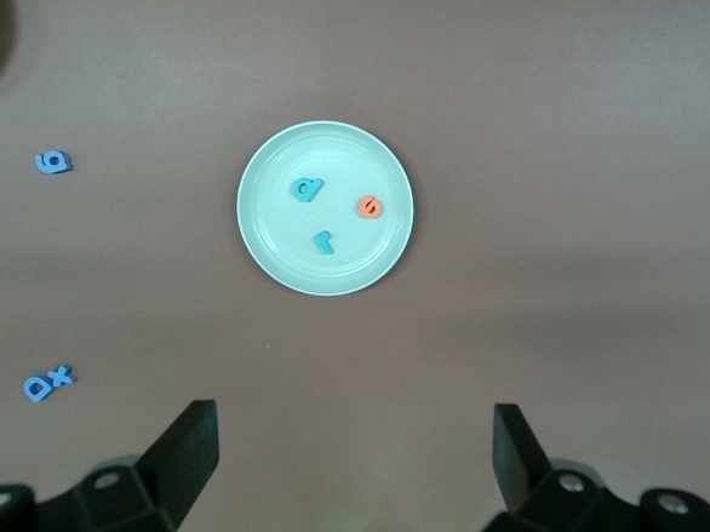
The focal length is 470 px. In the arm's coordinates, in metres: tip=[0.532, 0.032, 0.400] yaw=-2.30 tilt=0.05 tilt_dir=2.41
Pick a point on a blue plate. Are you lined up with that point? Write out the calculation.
Blue plate: pixel (308, 234)
Spot straight below the gripper: (378, 237)
Gap right in the image ≈ -0.082 m
Gap up in the image ≈ 0.005 m
Image right, in the arm's axes = (cos(yaw), sin(yaw)) = (cos(-2.30), sin(-2.30)) = (-0.666, -0.746)
Image up, in the arm's axes = (-sin(yaw), cos(yaw)) = (0.746, -0.666)
Move = gap right · image right + gap up · image up = -0.082 · (-0.666, -0.746) + 0.005 · (0.746, -0.666) = (0.058, 0.058) m
Goal = tip + move = (0.532, 0.032) + (0.058, 0.058) = (0.590, 0.090) m
Distance to move = √(0.058² + 0.058²) = 0.082 m
Lined up (within 0.02 m)? 0.082 ≥ 0.02, so no
